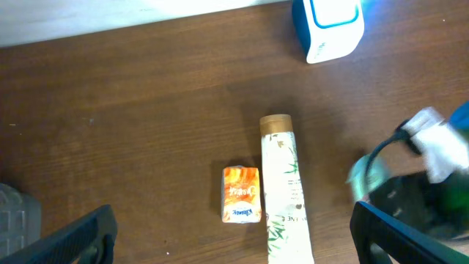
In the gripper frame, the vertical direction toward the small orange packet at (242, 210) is down.
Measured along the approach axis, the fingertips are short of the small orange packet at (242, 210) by 0.181 m.
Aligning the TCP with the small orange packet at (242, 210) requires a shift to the right.
